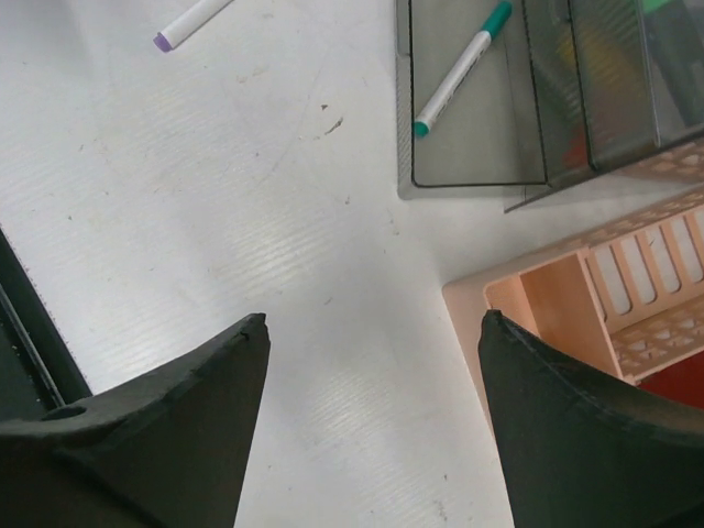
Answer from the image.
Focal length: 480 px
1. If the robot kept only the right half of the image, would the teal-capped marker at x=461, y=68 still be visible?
yes
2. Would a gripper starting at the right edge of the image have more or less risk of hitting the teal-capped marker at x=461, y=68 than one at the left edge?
more
